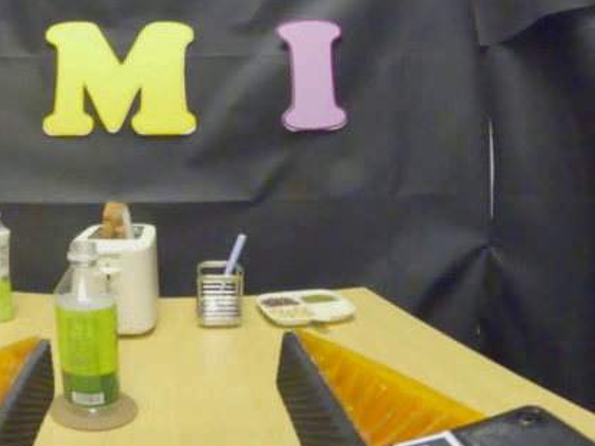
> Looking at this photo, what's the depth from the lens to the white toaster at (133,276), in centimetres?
60.3 cm
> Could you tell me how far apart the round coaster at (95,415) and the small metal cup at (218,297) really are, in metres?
0.316 m
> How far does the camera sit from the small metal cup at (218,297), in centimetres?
68.2 cm
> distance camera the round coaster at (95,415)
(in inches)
15.3 in
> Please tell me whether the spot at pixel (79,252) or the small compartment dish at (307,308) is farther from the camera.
The small compartment dish at (307,308)
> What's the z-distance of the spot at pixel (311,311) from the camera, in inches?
28.5 in
